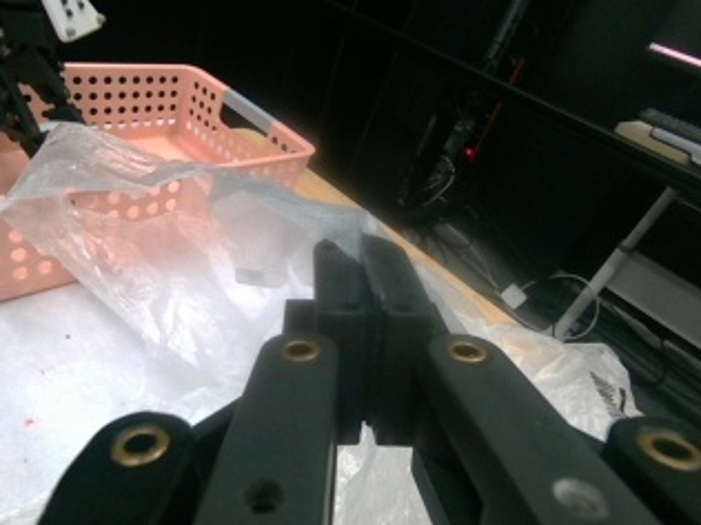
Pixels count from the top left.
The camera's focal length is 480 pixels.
the point at (682, 142) depth from viewpoint: 1.089 m
distance from camera to the point at (322, 364): 0.069 m
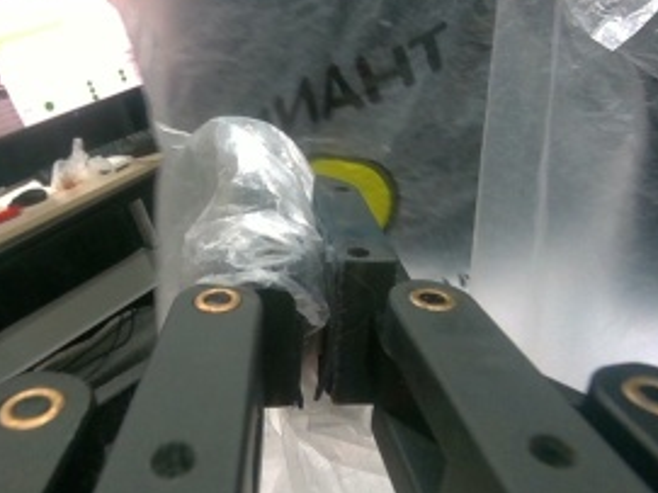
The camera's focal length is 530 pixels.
the point at (205, 382) depth from viewpoint: 0.060 m
distance from camera to the point at (445, 324): 0.073 m
